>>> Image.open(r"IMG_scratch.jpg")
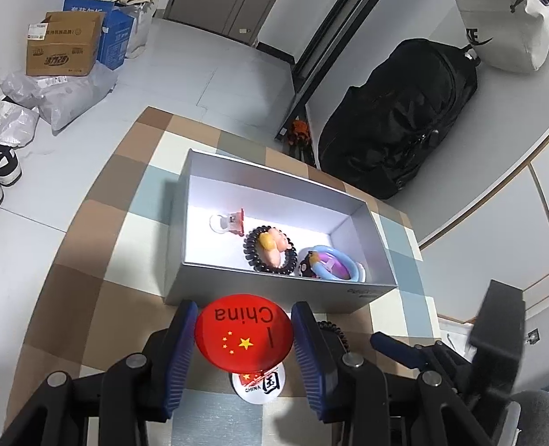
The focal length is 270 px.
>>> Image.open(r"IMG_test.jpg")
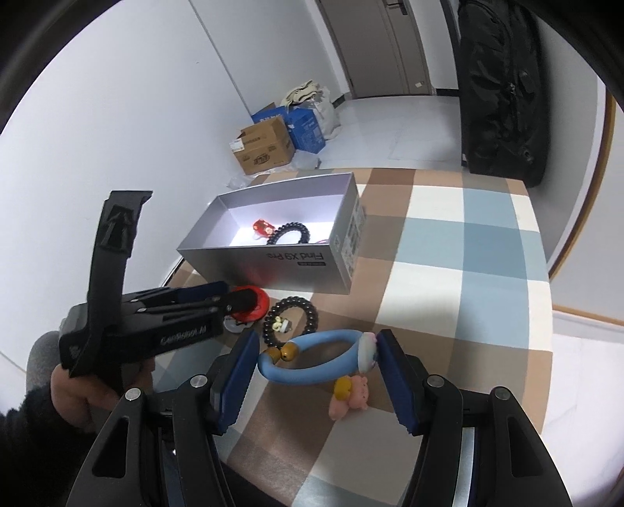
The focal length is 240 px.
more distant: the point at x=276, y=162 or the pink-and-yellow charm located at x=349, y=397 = the point at x=276, y=162
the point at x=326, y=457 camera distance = 127mm
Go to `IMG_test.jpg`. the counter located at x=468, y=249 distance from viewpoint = 189mm
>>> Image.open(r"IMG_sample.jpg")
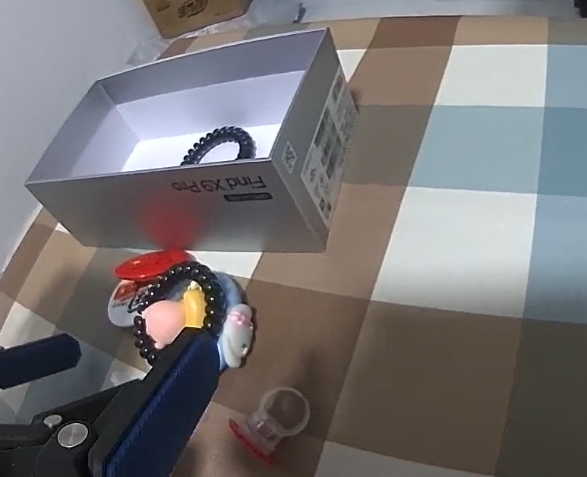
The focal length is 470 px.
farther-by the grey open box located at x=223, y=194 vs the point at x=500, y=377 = 47mm
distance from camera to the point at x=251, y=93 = 274mm
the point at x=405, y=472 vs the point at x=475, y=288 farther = the point at x=475, y=288
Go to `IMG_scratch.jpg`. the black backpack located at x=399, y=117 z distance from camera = 476mm
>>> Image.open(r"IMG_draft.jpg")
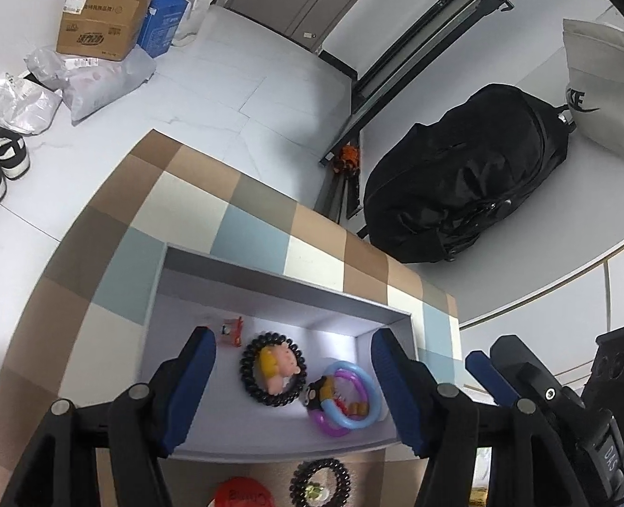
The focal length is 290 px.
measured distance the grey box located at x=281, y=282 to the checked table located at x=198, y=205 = 109mm
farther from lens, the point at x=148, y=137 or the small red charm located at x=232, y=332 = the point at x=148, y=137
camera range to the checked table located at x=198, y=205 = 219mm
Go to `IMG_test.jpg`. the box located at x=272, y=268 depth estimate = 203mm
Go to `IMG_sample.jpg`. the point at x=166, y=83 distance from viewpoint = 287mm
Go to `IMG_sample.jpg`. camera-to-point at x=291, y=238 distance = 216mm
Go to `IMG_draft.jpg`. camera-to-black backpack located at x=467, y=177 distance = 414mm
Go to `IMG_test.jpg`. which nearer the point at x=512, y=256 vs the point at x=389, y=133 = the point at x=512, y=256
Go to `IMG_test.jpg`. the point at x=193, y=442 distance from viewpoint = 43mm
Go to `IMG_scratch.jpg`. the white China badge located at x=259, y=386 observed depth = 167mm
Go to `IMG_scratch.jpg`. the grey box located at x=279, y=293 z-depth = 181mm
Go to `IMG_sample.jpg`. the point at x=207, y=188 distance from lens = 200mm
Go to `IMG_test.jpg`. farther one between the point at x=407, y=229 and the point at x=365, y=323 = the point at x=407, y=229
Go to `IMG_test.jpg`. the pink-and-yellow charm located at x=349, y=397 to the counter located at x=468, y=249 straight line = 162mm
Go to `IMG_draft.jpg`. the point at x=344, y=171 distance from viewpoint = 1101mm
